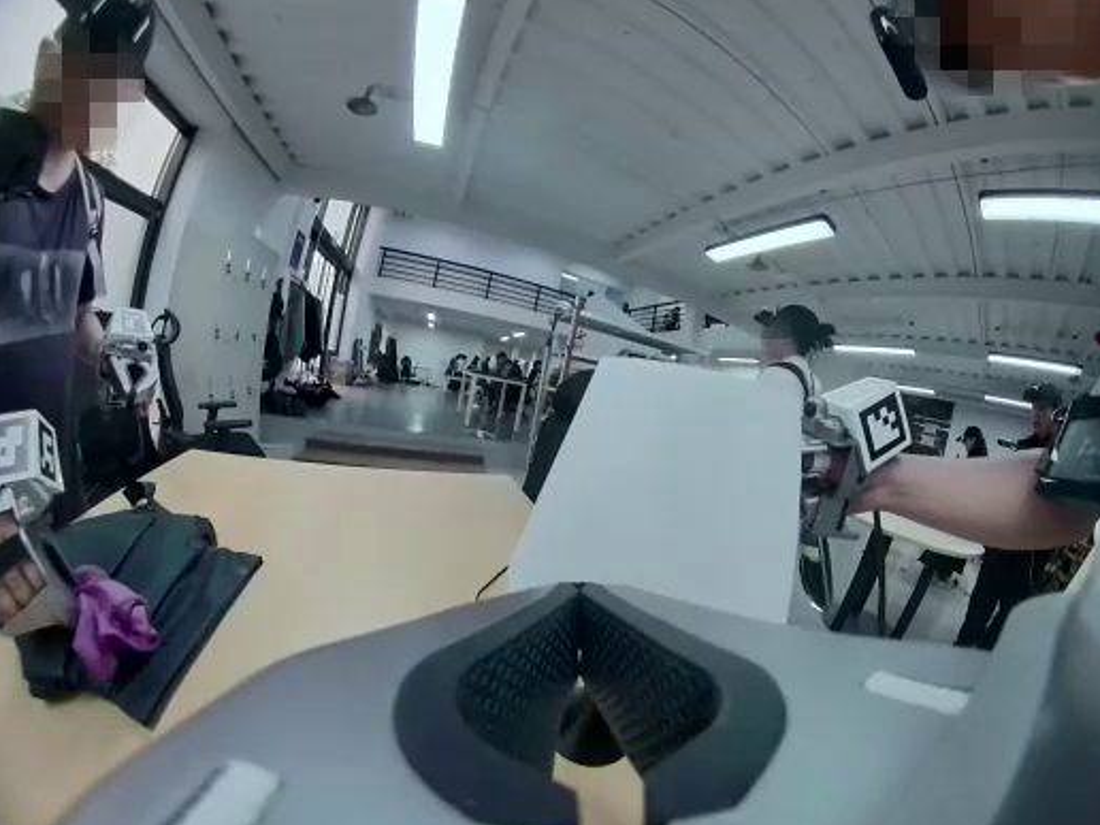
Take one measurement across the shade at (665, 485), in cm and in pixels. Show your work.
Real span ≈ 16.1 cm
Edges: (551, 471), (797, 502)
Span in the image = sqrt((797 - 551)^2 + (502 - 471)^2) = 248 px
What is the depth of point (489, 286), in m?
4.363
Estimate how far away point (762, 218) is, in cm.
229.4
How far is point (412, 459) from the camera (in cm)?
288.7
